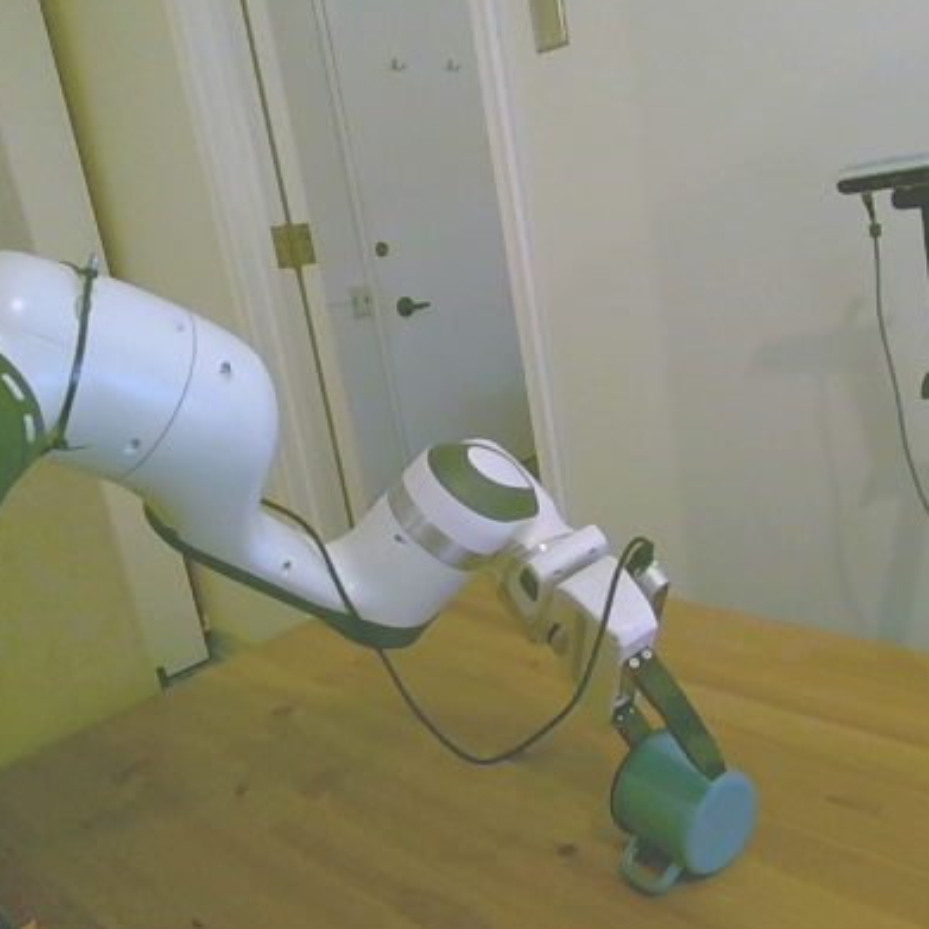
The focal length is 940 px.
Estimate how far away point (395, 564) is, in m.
0.703
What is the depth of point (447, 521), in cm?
69.0
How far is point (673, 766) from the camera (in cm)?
74.0
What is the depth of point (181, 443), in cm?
52.4
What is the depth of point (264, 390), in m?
0.563
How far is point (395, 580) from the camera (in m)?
0.705
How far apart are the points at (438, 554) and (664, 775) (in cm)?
25.0
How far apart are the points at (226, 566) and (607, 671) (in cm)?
28.3
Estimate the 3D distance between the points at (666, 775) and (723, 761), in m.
0.093
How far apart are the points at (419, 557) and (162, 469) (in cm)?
21.6
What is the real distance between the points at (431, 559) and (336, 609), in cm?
8.1
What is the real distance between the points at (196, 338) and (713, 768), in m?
0.439
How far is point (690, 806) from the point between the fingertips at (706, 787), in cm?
4.1
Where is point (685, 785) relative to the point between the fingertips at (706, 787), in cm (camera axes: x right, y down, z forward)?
-1.2, 1.3, 4.0
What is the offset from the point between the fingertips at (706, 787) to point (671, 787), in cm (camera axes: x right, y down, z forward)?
-2.3, 1.4, 3.8
